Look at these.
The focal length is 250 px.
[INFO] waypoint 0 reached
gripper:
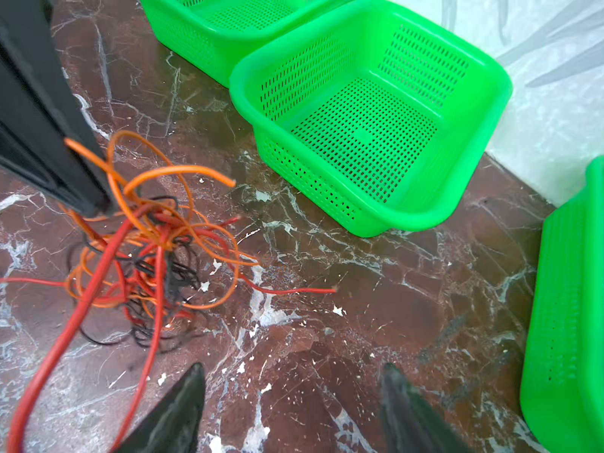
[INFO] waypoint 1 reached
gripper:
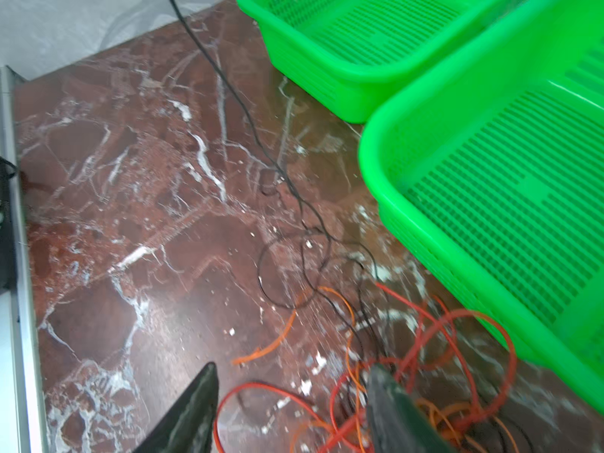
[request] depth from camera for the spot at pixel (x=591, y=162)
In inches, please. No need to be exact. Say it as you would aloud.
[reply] twelve inches
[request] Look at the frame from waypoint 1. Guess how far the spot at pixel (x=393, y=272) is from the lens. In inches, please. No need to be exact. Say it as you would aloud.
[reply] ten inches
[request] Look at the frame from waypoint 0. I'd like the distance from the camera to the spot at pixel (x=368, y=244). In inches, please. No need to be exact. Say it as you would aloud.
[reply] thirteen inches
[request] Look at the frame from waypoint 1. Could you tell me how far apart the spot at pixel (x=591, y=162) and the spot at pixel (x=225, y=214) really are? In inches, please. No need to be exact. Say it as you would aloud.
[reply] sixteen inches
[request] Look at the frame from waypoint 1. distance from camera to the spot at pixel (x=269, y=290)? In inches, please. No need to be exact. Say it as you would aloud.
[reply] ten inches
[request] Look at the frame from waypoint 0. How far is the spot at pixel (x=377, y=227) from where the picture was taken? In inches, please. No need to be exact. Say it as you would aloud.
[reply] eleven inches
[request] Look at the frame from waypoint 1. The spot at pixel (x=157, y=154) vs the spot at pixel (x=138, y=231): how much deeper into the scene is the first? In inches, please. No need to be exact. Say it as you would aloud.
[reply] two inches
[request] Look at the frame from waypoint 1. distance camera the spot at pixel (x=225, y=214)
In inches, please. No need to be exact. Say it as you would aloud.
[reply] twelve inches
